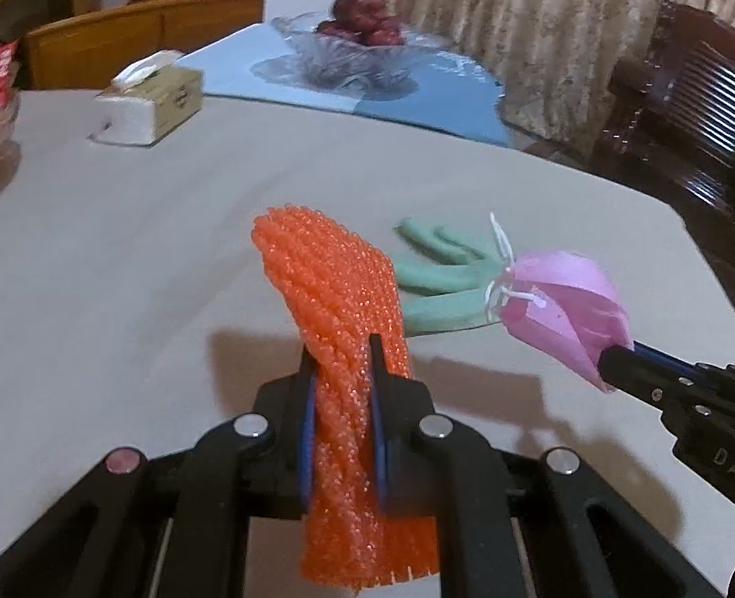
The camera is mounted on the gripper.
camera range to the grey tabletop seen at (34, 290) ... 21.9 cm
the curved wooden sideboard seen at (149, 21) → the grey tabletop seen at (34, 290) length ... 104.9 cm
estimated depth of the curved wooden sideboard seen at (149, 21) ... 84.3 cm
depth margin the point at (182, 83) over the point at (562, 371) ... 12.9 cm
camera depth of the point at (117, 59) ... 83.6 cm
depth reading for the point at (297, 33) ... 49.9 cm
